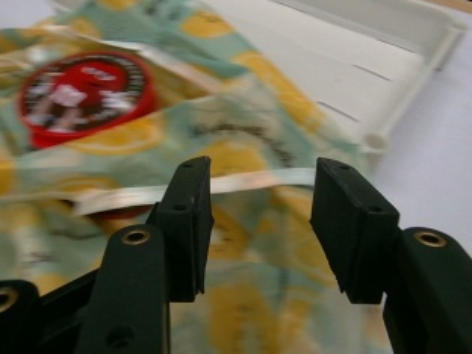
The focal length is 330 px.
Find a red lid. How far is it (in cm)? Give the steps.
Pixel: (85, 93)
Endpoints: (21, 115), (148, 71)
Size in the image = sqrt((148 - 21)^2 + (115 - 71)^2) = 134 px
Actual size ≈ 6.0 cm
Depth = focal length * actual size / size in the image = 330 * 6.0 / 134 = 14.8 cm
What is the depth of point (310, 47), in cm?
30.3
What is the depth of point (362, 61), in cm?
29.0
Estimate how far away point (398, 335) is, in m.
0.068
